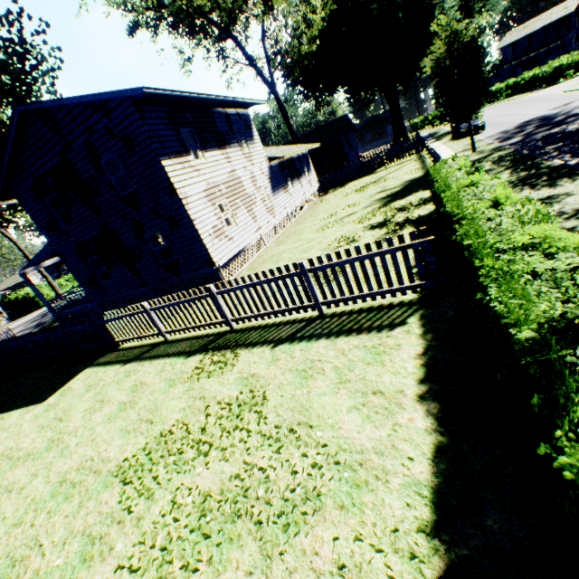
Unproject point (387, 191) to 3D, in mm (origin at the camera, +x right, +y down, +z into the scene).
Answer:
(6426, -6426, 18953)

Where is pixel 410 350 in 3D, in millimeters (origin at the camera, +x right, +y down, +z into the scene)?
(2272, 1149, 5445)

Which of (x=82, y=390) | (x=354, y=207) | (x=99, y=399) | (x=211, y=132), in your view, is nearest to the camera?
(x=99, y=399)

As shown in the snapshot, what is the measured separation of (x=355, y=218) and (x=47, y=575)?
52.3ft

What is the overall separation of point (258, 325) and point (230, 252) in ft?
22.1

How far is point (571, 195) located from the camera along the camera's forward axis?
818 cm

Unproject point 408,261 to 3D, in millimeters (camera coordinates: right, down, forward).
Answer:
(2702, -647, 6574)

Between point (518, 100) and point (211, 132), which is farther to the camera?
point (518, 100)

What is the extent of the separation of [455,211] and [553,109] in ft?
84.4

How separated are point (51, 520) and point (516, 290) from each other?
26.6 feet

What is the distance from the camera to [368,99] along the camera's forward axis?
39719 millimetres

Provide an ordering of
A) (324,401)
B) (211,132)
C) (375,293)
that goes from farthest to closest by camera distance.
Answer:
1. (211,132)
2. (375,293)
3. (324,401)

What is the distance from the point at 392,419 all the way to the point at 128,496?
4.59 meters

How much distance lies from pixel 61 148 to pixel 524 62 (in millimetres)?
78277

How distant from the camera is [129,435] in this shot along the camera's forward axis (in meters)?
6.50

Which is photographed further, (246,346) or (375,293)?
(246,346)

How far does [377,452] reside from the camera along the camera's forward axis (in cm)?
397

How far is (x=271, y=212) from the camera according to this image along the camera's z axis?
19.5 metres

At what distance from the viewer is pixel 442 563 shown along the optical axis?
9.13ft

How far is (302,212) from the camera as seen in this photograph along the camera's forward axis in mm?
24625

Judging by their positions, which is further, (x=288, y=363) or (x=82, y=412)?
(x=82, y=412)

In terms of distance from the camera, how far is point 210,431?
18.4 feet

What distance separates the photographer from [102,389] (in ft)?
30.1
